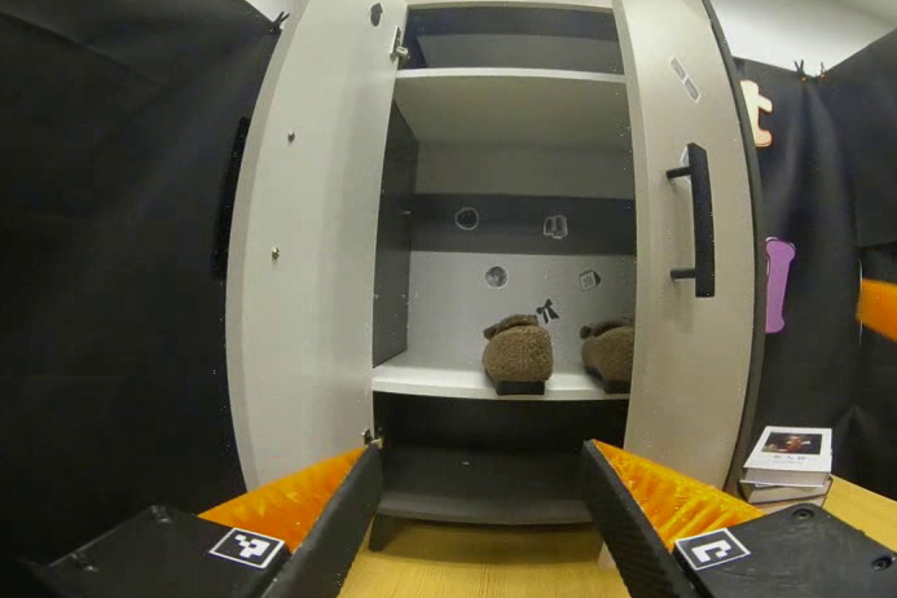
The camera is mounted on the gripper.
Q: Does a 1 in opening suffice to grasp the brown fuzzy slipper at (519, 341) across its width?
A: no
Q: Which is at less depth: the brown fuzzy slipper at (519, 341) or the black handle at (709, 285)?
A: The black handle is in front.
